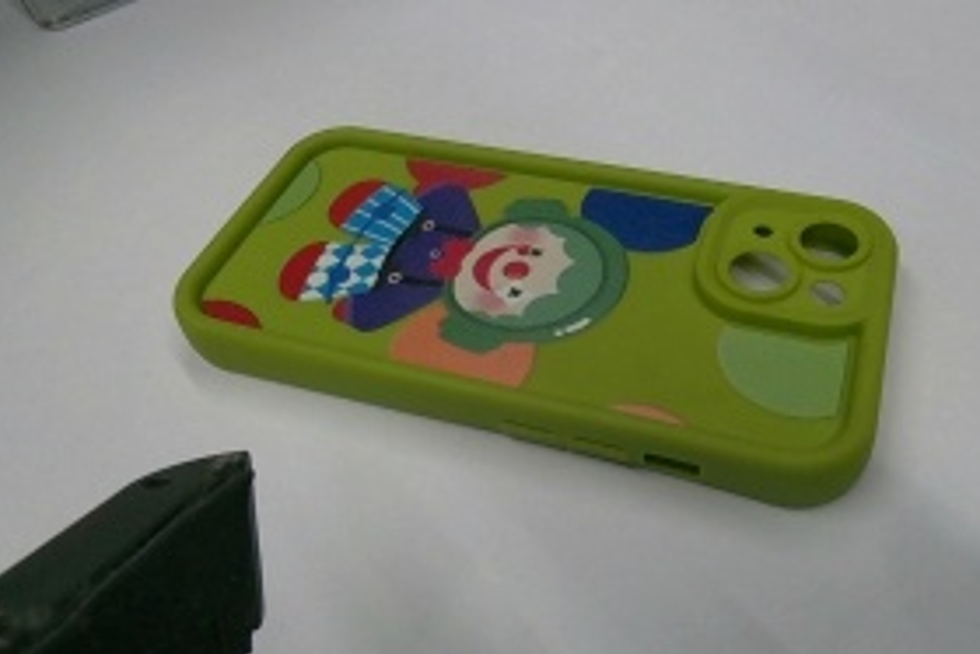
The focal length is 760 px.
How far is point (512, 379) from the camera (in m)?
0.150
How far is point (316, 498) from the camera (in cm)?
15.0
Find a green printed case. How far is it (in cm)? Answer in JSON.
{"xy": [628, 316], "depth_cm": 15.8}
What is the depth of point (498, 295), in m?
0.164
